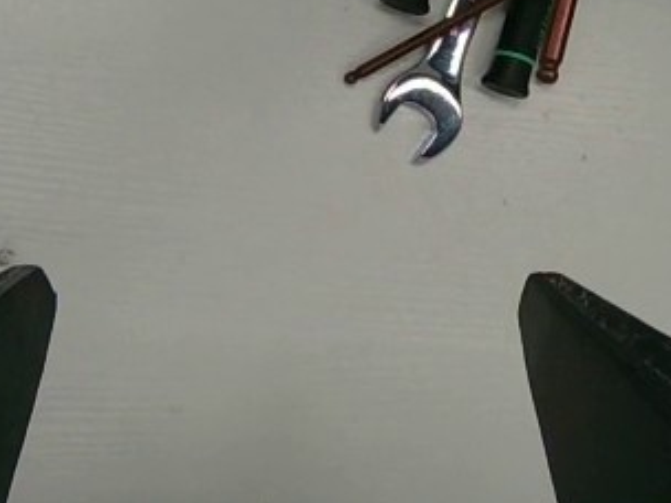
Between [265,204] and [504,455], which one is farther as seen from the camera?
[504,455]

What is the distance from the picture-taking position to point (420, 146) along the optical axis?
33.8 centimetres

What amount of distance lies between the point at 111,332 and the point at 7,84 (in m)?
0.096

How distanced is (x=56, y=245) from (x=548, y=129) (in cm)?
19.8

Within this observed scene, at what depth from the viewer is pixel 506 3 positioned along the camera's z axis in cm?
33.6

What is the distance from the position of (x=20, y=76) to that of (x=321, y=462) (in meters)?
0.187

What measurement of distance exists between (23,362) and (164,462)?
0.206 m

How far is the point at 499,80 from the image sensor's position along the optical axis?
0.329m

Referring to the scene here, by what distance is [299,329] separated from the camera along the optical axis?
338mm

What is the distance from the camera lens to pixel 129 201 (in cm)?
31.3

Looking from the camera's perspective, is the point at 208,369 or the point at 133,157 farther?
the point at 208,369

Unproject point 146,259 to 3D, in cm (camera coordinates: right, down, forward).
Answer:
(-7.0, 0.2, 31.8)

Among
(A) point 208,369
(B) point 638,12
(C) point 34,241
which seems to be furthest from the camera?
(B) point 638,12

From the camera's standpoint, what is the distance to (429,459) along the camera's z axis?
36.2 centimetres

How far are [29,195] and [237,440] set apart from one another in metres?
0.122

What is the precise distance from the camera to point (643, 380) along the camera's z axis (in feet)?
0.323

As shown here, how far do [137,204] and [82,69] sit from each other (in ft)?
0.171

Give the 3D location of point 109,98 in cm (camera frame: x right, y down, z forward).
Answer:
(-8.1, -5.5, 30.5)

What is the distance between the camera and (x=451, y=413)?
361 millimetres

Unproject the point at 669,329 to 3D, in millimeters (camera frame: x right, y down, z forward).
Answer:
(146, 34, 381)

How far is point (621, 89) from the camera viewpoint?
356mm

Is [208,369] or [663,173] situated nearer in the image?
[208,369]

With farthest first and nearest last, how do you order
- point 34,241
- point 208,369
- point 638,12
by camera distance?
point 638,12
point 208,369
point 34,241
